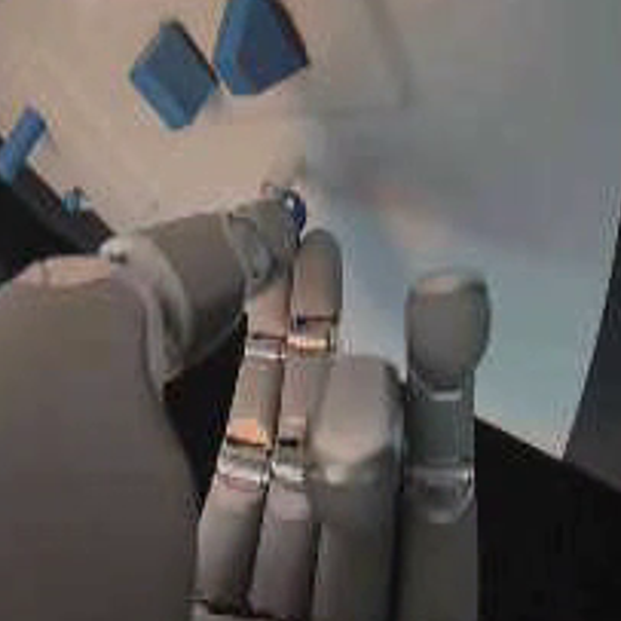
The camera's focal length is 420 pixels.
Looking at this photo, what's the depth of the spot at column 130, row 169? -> About 8.7 in from the camera.
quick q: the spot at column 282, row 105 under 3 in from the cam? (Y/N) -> N
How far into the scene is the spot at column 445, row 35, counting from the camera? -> Roughly 3.4 in.
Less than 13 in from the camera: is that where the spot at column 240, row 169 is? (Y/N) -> Y
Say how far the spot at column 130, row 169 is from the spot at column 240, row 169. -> I'd say 3.5 in.
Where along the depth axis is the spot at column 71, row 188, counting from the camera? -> 10.9 in from the camera.
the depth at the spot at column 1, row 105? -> The depth is 9.1 in.
